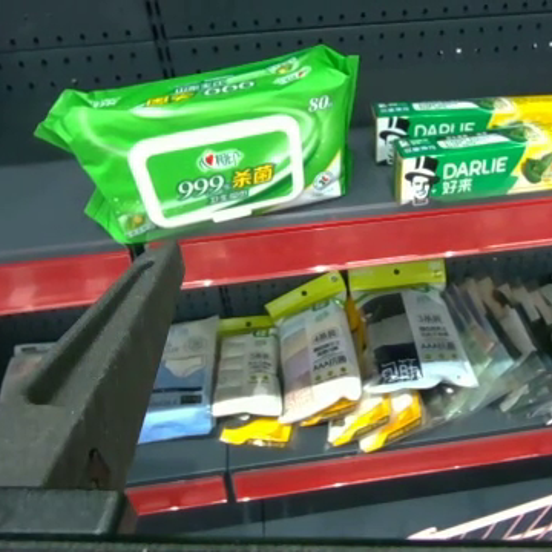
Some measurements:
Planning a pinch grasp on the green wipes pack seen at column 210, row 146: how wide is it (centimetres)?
approximately 10.6 cm

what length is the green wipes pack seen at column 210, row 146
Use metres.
approximately 0.189 m

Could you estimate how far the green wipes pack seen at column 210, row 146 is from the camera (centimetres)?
approximately 34.2 cm

